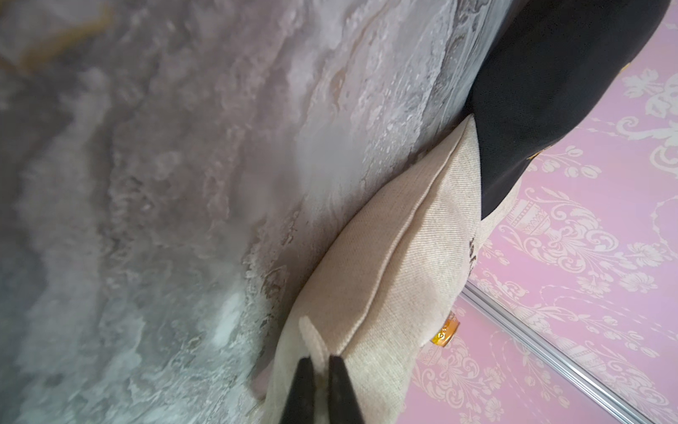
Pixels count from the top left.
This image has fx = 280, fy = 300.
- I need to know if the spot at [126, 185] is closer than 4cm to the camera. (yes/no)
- No.
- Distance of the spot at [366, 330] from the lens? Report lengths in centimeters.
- The depth is 12.3cm.
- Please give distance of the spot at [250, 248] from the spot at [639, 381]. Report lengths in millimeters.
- Around 926mm.
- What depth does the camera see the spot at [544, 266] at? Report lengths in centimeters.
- That's 64.4cm.
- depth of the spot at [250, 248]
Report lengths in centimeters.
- The camera is 10.3cm from the spot at [250, 248].
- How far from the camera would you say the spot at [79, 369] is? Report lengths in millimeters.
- Somewhere near 71mm.
